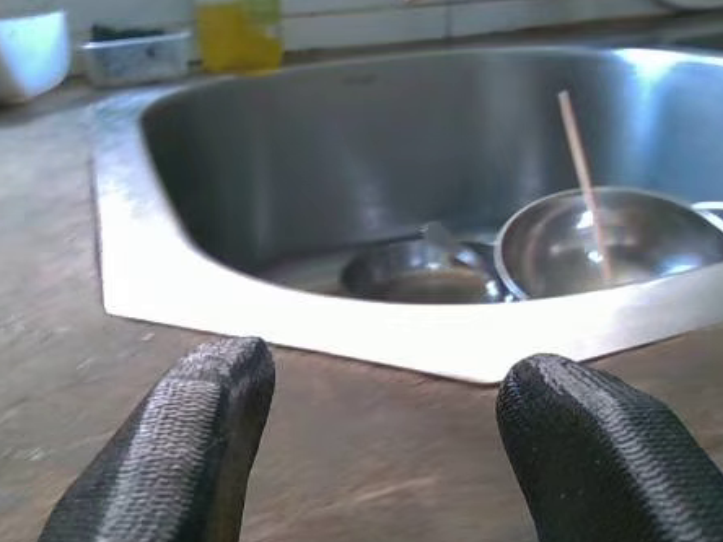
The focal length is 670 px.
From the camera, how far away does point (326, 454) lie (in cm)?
12.1

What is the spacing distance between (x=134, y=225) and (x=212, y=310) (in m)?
0.083

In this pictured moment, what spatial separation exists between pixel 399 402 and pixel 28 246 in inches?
6.18

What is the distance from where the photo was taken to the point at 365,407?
13.2cm

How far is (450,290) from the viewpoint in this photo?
21.60 inches

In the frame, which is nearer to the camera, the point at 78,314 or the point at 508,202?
the point at 78,314

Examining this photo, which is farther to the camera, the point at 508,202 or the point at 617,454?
the point at 508,202

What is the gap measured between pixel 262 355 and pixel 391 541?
0.117 ft

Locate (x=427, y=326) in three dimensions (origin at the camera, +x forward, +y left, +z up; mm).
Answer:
(158, -16, -13)

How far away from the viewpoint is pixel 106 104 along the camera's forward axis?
44.9 cm

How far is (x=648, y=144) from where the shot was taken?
579mm

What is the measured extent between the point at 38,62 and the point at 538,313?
437 mm

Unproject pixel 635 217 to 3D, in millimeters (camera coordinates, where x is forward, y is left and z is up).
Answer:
(458, -188, 36)

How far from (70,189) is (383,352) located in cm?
19.5

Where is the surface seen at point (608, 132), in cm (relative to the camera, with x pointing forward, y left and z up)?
(60.2, -22.1, 12.3)

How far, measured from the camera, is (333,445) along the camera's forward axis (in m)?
0.123

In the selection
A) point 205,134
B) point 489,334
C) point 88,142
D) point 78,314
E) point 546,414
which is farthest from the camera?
point 205,134

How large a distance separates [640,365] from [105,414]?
114mm

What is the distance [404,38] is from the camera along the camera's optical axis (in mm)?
662

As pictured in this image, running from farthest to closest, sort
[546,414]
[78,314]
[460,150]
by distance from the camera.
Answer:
[460,150] → [78,314] → [546,414]

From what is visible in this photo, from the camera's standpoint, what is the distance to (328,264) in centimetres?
61.7

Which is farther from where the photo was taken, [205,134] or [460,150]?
[460,150]

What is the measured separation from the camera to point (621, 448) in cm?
7.1
